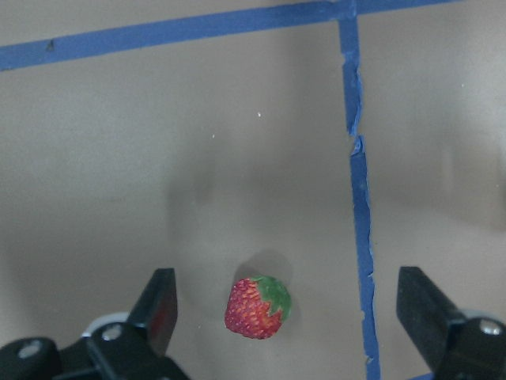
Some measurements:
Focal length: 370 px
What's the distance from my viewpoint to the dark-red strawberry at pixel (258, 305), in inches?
About 7.3 inches.
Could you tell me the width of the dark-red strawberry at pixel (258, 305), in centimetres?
Something like 3.2 centimetres.
